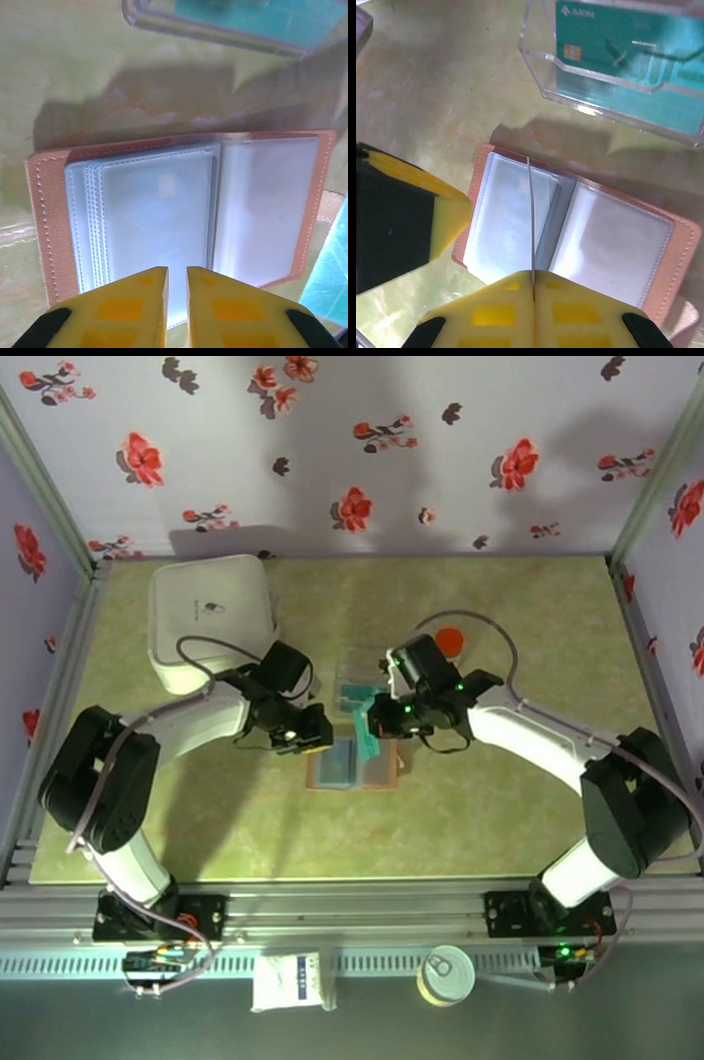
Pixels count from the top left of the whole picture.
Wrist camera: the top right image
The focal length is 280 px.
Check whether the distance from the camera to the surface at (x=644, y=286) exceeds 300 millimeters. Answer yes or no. no
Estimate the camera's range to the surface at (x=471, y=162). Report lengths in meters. 0.234 meters
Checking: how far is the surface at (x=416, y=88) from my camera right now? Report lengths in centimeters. 26.3 centimeters
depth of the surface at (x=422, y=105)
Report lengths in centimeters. 26.0 centimeters
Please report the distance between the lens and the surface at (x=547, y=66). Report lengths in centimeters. 19.8 centimeters
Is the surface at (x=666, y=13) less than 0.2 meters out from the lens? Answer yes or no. yes
